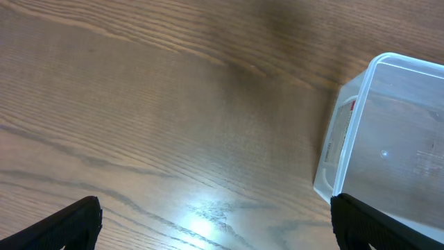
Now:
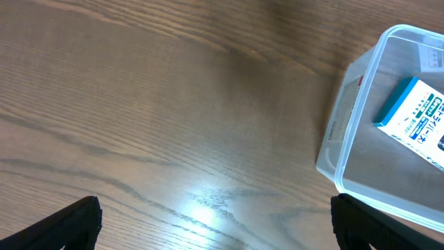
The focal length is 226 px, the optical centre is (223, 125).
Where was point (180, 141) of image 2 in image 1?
[179, 153]
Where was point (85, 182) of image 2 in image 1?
[85, 194]
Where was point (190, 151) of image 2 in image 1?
[189, 163]
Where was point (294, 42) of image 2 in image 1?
[291, 58]
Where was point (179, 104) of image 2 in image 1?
[179, 117]
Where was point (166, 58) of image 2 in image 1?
[167, 72]
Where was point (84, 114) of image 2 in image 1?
[86, 126]
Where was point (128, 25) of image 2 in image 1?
[131, 40]
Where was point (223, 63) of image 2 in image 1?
[223, 77]
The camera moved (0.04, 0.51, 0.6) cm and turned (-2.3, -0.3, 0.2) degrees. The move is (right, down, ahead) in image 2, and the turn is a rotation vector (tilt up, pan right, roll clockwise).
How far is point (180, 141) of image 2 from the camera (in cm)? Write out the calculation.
Same point in image 1: (179, 153)
Lens distortion: small
Corrected for the turn = (179, 153) rotated by (2.3, 0.3, -0.2) degrees = (180, 144)
Shift in y = 144 - 141 = 3 px, too small to triangulate
Estimated depth ≈ 33.5 cm
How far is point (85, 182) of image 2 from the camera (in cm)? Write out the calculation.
Same point in image 1: (85, 194)
Lens distortion: small
Corrected for the turn = (85, 194) rotated by (2.3, 0.3, -0.2) degrees = (88, 184)
Shift in x = 88 - 85 = 3 px, too small to triangulate
Estimated depth ≈ 34.1 cm
